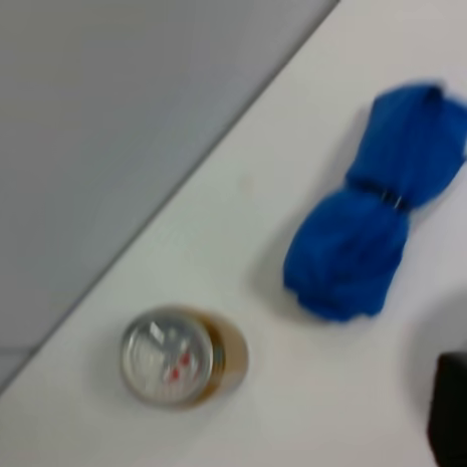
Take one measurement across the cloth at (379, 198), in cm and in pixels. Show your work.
Actual size ≈ 15.1 cm
Edge pixels: (315, 313), (441, 89)
Size in the image = sqrt((441 - 315)^2 + (313 - 89)^2) = 257 px
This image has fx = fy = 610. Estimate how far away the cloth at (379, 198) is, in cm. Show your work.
Distance from the camera = focal length * actual size / size in the image = 610 * 15.1 / 257 = 35.8 cm
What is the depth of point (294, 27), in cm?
41.1
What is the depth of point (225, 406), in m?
0.393
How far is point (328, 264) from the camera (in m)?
0.357
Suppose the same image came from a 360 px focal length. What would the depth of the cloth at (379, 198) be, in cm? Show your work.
Distance from the camera = focal length * actual size / size in the image = 360 * 15.1 / 257 = 21.2 cm
